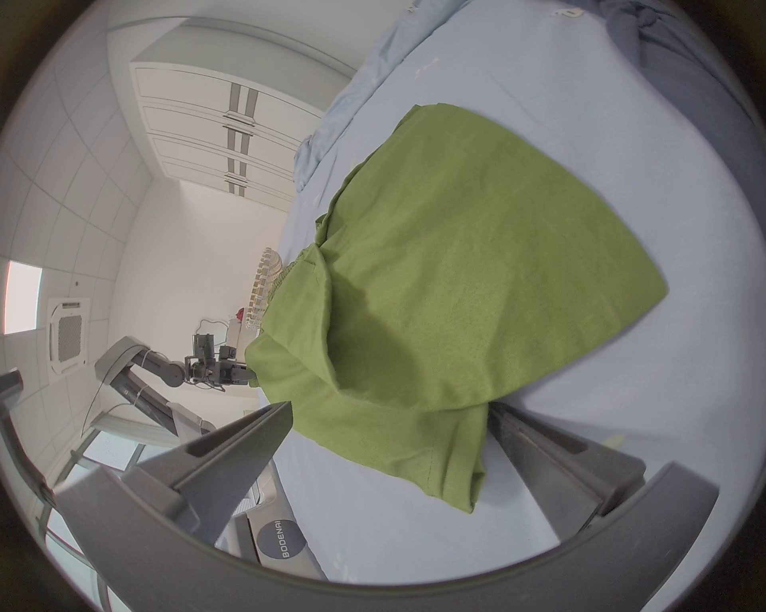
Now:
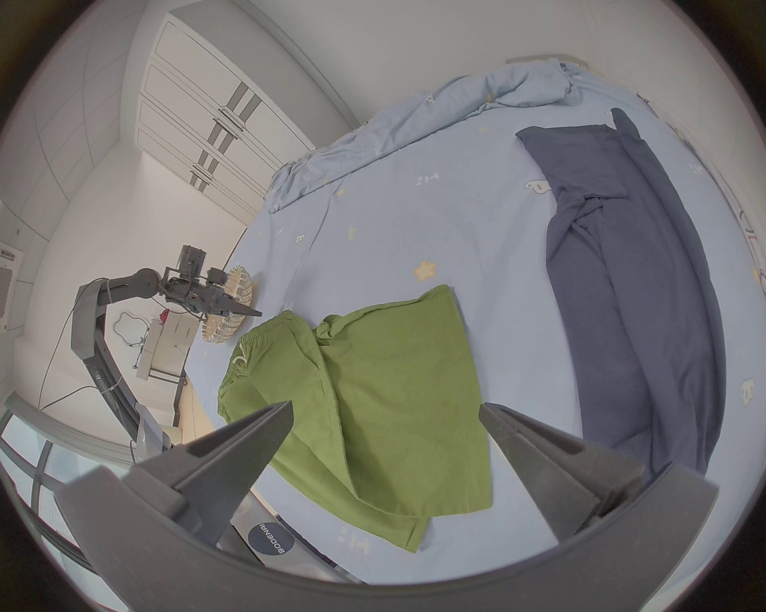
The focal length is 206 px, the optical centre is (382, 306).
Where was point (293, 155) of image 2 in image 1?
[308, 130]
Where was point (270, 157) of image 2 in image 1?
[290, 141]
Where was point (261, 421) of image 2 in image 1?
on the gripper
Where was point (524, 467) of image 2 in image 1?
on the gripper
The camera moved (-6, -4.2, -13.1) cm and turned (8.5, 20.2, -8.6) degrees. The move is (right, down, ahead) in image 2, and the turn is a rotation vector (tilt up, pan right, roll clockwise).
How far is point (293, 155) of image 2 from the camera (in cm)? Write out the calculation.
In image 1: (308, 130)
Lens distortion: too large to triangulate
Depth by eye: about 113.7 cm
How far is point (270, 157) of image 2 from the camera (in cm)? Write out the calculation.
In image 1: (290, 141)
Lens distortion: too large to triangulate
Depth by eye: about 115.6 cm
